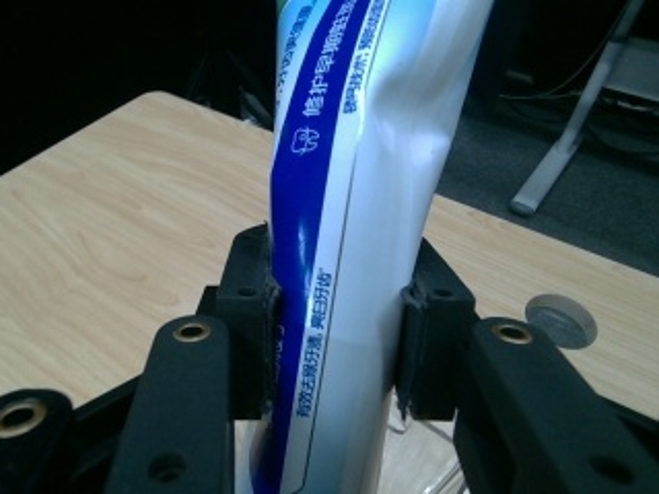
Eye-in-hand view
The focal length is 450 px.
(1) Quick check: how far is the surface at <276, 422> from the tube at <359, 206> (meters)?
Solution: Just about 0.043 meters.
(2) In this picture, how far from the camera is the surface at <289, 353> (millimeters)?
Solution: Approximately 81 millimeters.
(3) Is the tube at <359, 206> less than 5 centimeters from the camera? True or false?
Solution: False
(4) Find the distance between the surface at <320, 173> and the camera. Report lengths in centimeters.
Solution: Depth: 7.8 centimeters.
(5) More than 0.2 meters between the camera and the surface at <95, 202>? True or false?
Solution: True
